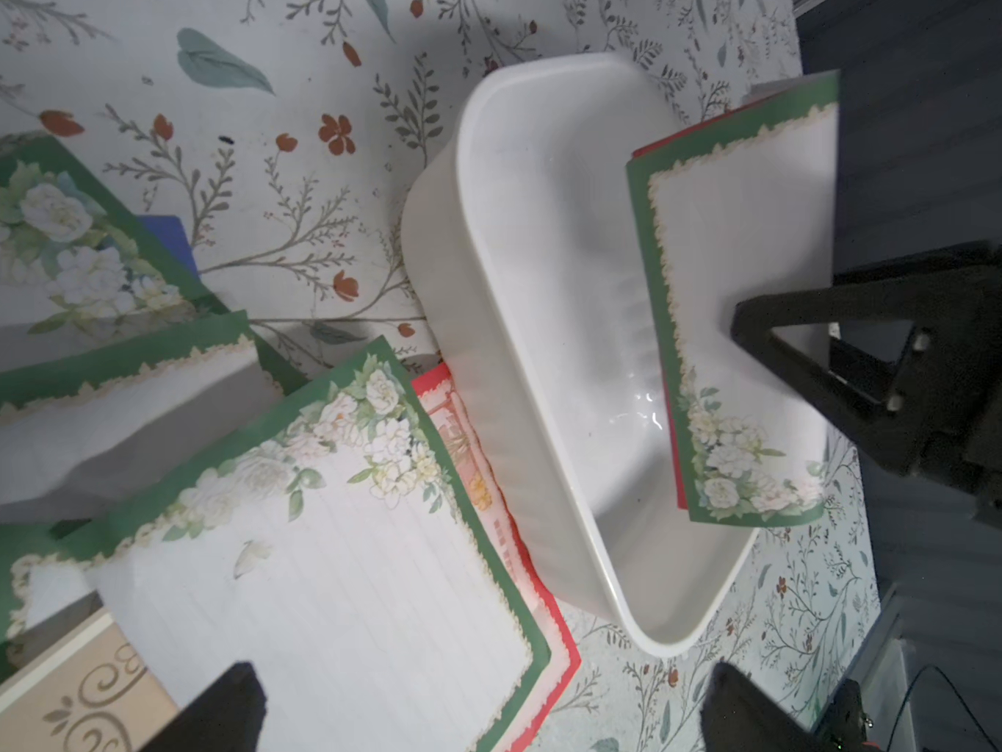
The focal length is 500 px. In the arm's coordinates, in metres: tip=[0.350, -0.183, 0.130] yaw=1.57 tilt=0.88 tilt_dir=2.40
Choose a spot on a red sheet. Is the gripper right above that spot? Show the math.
Red sheet: at (688, 133)
Where the gripper would land: (308, 597)
Gap right in the picture: about 0.110 m
Gap up in the picture: about 0.160 m
Picture right, in the arm's axes = (cos(yaw), sin(yaw)) = (cos(1.57), sin(1.57)) = (0.001, 1.000)
Picture up, in the arm's axes = (-sin(yaw), cos(yaw)) = (-1.000, 0.001)
Move = gap right * picture right + gap up * picture up = 0.110 * (0.001, 1.000) + 0.160 * (-1.000, 0.001) = (-0.160, 0.110) m
New position = tip + move = (0.350, -0.183) + (-0.160, 0.110) = (0.190, -0.073) m
Distance to move = sqrt((-0.160)^2 + 0.110^2) = 0.194 m
Lined up (within 0.02 m)? 0.194 >= 0.02, so no
